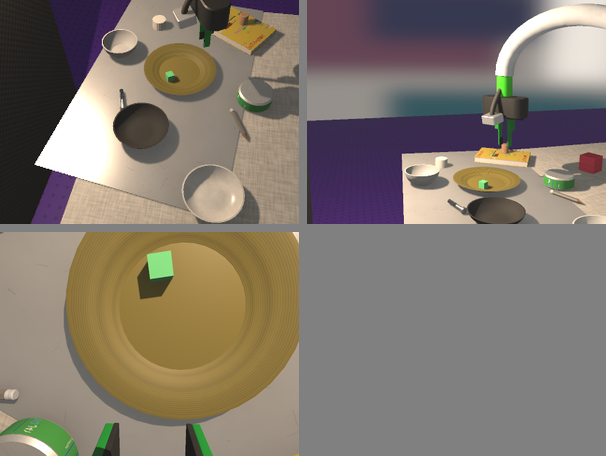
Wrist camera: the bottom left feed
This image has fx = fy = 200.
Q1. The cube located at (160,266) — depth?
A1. 15.0 cm

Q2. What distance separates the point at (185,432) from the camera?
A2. 19.8 cm

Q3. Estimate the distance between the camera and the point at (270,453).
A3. 19.7 cm

